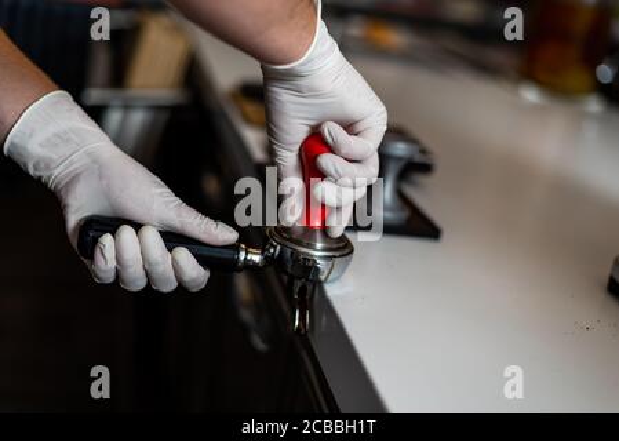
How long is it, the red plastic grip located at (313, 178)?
7.4 cm
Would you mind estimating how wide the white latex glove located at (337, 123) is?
9.4 cm
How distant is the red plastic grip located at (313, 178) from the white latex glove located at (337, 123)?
6.4 cm
